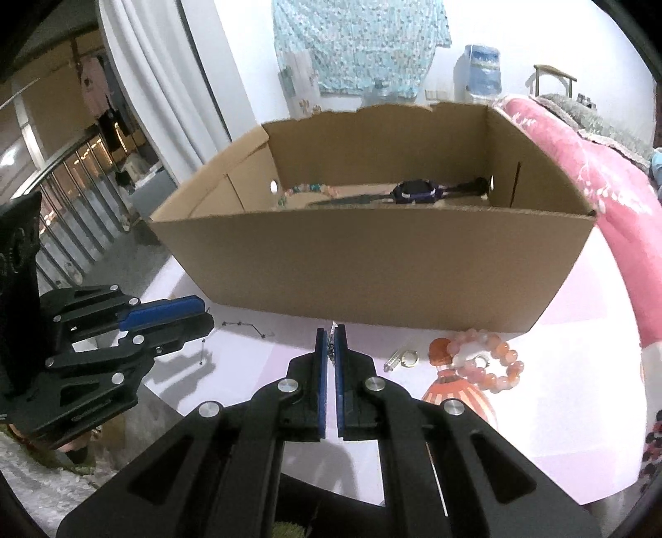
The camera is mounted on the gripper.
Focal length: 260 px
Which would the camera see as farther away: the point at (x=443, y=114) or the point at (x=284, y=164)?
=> the point at (x=284, y=164)
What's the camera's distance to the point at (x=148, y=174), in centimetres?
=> 115.6 cm
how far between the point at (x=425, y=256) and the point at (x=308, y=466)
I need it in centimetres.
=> 14.9 cm
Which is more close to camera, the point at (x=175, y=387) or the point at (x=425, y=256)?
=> the point at (x=425, y=256)
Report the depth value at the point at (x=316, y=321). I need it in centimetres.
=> 20.7 cm
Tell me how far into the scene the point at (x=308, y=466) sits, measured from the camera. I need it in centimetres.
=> 13.2 cm
